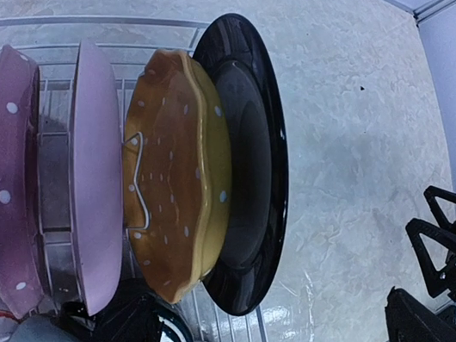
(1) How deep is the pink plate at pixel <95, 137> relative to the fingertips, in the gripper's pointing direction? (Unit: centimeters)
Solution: 5.5 cm.
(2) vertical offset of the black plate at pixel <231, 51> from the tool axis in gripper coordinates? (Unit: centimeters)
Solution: Up by 6.8 cm.
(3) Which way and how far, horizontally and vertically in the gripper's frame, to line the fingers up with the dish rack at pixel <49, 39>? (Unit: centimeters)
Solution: Left by 26.4 cm, up by 9.4 cm.
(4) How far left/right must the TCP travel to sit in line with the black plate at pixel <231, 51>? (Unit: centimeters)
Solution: Left by 2.4 cm.
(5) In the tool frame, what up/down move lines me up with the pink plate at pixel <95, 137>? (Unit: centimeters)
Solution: Up by 4.1 cm.
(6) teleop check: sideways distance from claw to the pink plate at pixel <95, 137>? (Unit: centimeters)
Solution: Left by 8.1 cm.
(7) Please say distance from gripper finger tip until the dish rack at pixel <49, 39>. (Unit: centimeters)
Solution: 38.0 cm.
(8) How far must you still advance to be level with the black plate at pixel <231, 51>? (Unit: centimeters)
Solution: 13.4 cm.
